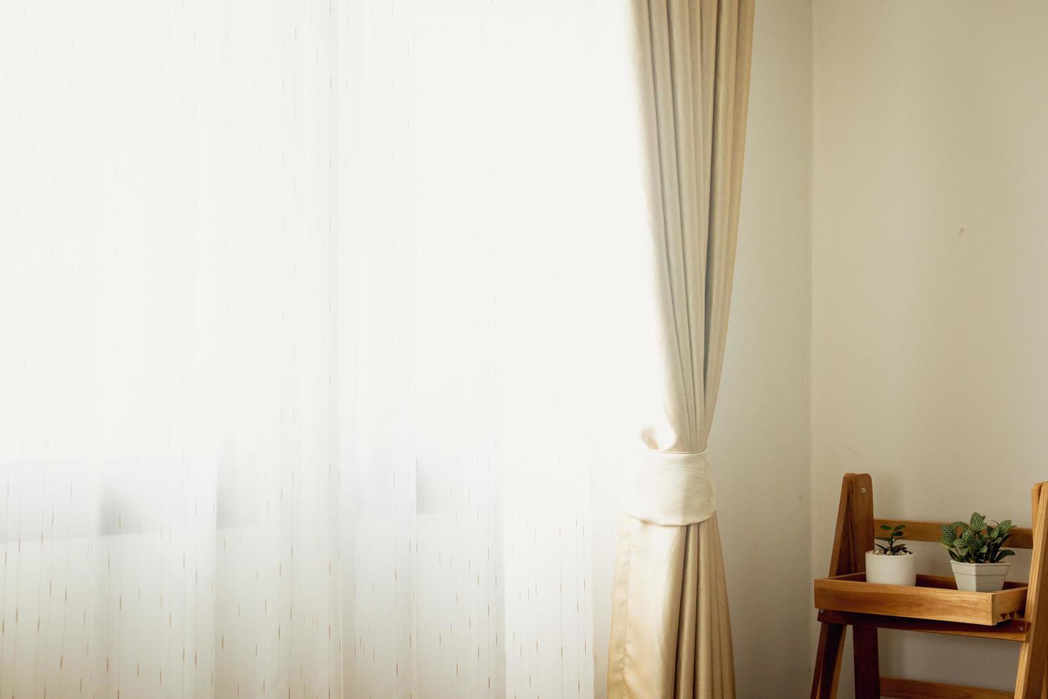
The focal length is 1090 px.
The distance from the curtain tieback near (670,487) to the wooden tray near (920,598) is 0.48 meters.
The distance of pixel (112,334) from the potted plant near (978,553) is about 1.51 meters.
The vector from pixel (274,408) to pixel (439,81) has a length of 0.59 meters.
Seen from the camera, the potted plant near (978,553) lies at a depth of 1.96 meters.
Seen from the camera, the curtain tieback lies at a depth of 1.90 meters.
